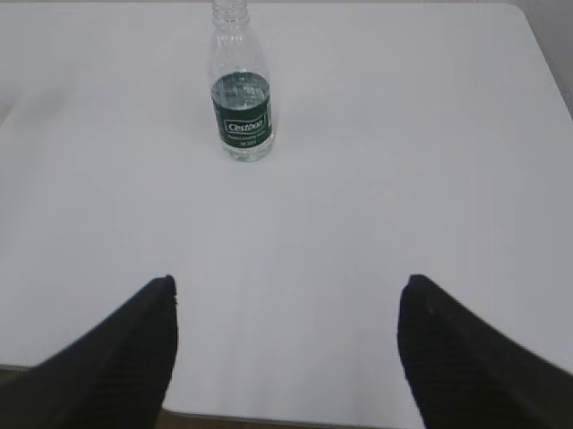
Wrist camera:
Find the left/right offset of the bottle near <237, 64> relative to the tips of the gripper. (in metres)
0.036 m left
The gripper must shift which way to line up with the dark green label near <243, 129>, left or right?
left
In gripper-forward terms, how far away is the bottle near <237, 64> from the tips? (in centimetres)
31.3 cm
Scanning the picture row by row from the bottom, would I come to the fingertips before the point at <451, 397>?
no
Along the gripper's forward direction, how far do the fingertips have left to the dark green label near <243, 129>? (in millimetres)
335 mm
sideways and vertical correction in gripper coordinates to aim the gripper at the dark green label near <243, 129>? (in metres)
0.035 m left; 0.047 m down
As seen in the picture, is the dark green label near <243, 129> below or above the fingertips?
above
